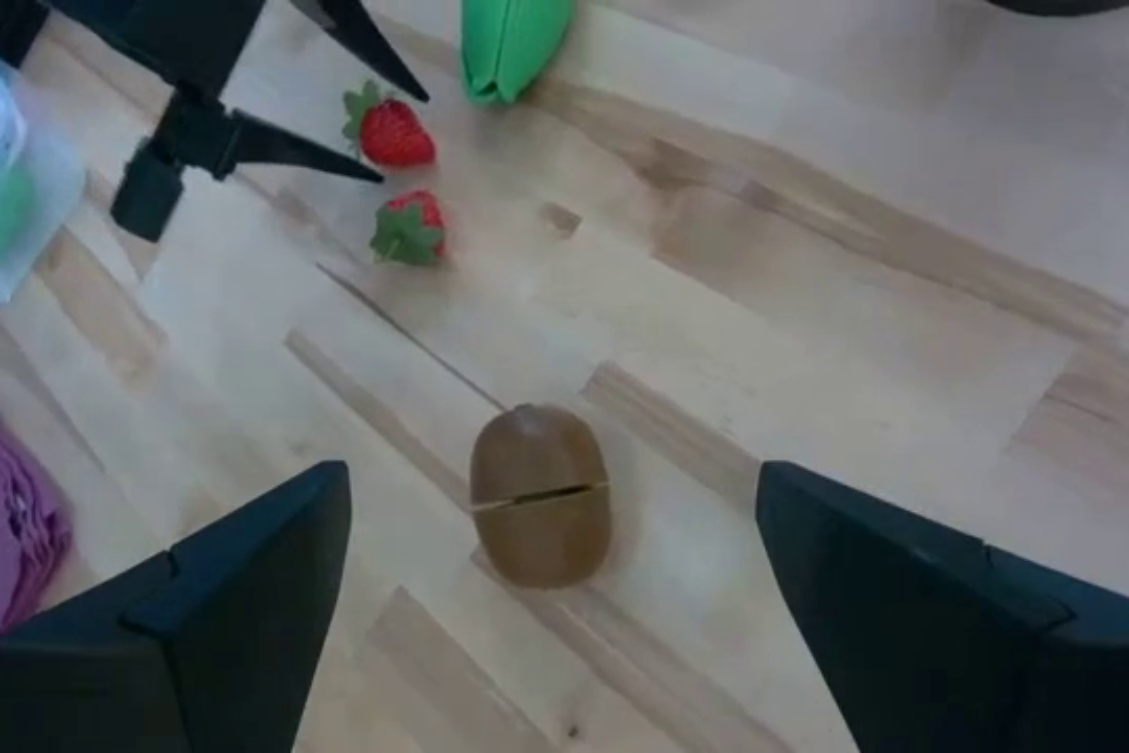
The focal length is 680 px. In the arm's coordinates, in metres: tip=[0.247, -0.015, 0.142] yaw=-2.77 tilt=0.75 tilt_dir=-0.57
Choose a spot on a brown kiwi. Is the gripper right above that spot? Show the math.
Brown kiwi: pixel (538, 463)
Where the gripper would land: (744, 509)
Gap right in the picture ~ -0.059 m
Gap up in the picture ~ 0.016 m
Picture right, in the arm's axes = (cos(yaw), sin(yaw)) = (cos(-2.77), sin(-2.77)) = (-0.932, -0.363)
Picture up, in the arm's axes = (-sin(yaw), cos(yaw)) = (0.363, -0.932)
Move = gap right * picture right + gap up * picture up = -0.059 * (-0.932, -0.363) + 0.016 * (0.363, -0.932) = (0.061, 0.007) m
Goal = tip + move = (0.247, -0.015) + (0.061, 0.007) = (0.308, -0.008) m
Distance to move = sqrt(0.061**2 + 0.007**2) = 0.061 m
Lined up (within 0.02 m)? 0.061 >= 0.02, so no
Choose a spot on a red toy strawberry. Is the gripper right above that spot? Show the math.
Red toy strawberry: pixel (383, 132)
Where the gripper would land: (744, 509)
Gap right in the picture ~ -0.144 m
Gap up in the picture ~ 0.173 m
Picture right, in the arm's axes = (cos(yaw), sin(yaw)) = (cos(-2.77), sin(-2.77)) = (-0.932, -0.363)
Picture up, in the arm's axes = (-sin(yaw), cos(yaw)) = (0.363, -0.932)
Move = gap right * picture right + gap up * picture up = -0.144 * (-0.932, -0.363) + 0.173 * (0.363, -0.932) = (0.197, -0.109) m
Goal = tip + move = (0.247, -0.015) + (0.197, -0.109) = (0.444, -0.124) m
Distance to move = sqrt(0.197**2 + (-0.109)**2) = 0.225 m
Lined up (within 0.02 m)? 0.225 >= 0.02, so no
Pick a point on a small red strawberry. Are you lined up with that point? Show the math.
Small red strawberry: pixel (408, 239)
Where the gripper would land: (744, 509)
Gap right in the picture ~ -0.129 m
Gap up in the picture ~ 0.118 m
Picture right, in the arm's axes = (cos(yaw), sin(yaw)) = (cos(-2.77), sin(-2.77)) = (-0.932, -0.363)
Picture up, in the arm's axes = (-sin(yaw), cos(yaw)) = (0.363, -0.932)
Move = gap right * picture right + gap up * picture up = -0.129 * (-0.932, -0.363) + 0.118 * (0.363, -0.932) = (0.163, -0.063) m
Goal = tip + move = (0.247, -0.015) + (0.163, -0.063) = (0.410, -0.078) m
Distance to move = sqrt(0.163**2 + (-0.063)**2) = 0.175 m
Lined up (within 0.02 m)? 0.175 >= 0.02, so no
